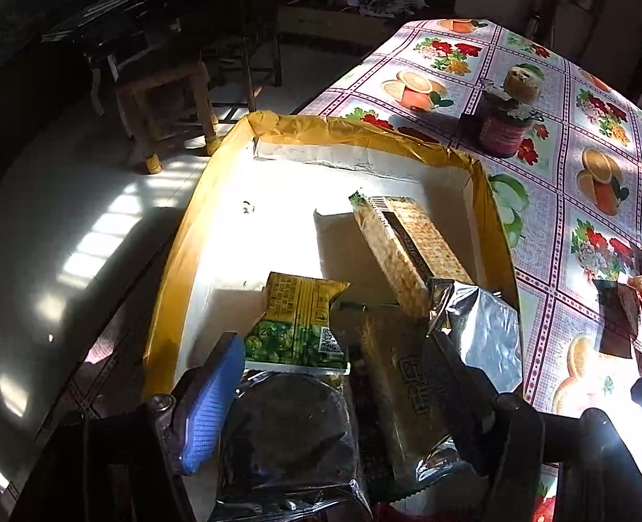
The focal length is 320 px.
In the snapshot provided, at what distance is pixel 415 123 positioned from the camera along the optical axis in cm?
29.5

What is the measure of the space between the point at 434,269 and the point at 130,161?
165.3 cm

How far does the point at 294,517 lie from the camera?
0.096 metres

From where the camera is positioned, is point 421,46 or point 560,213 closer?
point 560,213

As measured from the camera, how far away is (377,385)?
0.474ft

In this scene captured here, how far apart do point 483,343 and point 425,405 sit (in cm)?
3.8

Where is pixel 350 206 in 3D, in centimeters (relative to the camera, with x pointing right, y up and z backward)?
(2.1, 4.0, -23.5)

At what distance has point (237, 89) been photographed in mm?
1625

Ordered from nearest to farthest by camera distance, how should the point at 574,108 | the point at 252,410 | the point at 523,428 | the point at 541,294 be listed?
the point at 523,428 → the point at 252,410 → the point at 541,294 → the point at 574,108

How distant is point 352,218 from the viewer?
229mm

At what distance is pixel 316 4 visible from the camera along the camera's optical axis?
1623 mm

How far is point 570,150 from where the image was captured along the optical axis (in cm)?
27.7

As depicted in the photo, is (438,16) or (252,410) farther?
(438,16)

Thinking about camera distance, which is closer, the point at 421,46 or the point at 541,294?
the point at 541,294

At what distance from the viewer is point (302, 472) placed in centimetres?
10.9

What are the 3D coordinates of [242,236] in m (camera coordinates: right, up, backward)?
(-0.054, 0.017, -0.217)

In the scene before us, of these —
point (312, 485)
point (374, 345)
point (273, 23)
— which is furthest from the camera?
point (273, 23)

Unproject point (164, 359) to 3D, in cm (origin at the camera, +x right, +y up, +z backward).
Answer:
(-8.0, -5.0, -14.6)

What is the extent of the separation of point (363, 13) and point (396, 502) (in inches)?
84.74

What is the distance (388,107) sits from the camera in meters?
0.302

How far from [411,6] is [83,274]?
93.40 inches

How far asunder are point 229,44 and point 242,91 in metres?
0.469

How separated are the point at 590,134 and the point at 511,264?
29.1cm
